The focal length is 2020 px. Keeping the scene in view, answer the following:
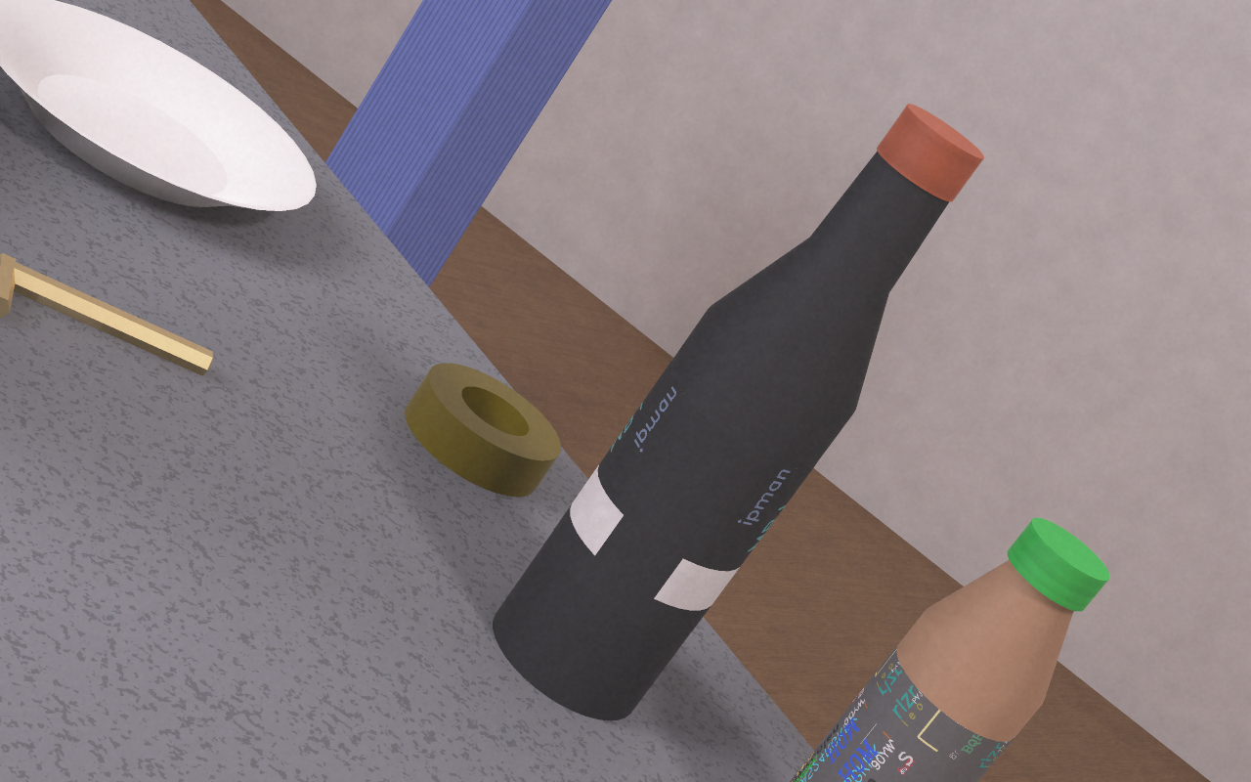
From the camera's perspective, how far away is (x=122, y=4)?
1035 mm

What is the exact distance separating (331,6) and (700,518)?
11.397 ft

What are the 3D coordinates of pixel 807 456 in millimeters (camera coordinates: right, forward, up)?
(60, 667, -21)

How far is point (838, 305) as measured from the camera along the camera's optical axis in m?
0.650

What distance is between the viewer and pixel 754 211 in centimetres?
374.9

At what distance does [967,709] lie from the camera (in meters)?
0.634

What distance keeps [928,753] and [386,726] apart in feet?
0.560

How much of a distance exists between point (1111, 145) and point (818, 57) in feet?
1.797

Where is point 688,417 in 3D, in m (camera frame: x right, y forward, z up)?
(0.021, 0.662, -0.009)

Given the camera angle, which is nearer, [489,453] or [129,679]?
[129,679]

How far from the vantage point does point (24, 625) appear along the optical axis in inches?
22.06

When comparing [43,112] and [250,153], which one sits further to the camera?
[250,153]

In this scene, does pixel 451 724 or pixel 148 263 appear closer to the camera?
pixel 451 724

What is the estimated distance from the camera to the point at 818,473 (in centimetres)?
377.2

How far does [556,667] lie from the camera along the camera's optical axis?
69.1 cm

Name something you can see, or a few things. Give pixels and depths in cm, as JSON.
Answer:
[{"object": "bottle", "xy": [724, 438], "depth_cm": 65.7}]

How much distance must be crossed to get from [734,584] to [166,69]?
7.380ft

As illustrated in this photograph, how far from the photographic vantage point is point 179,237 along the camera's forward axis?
0.836 meters
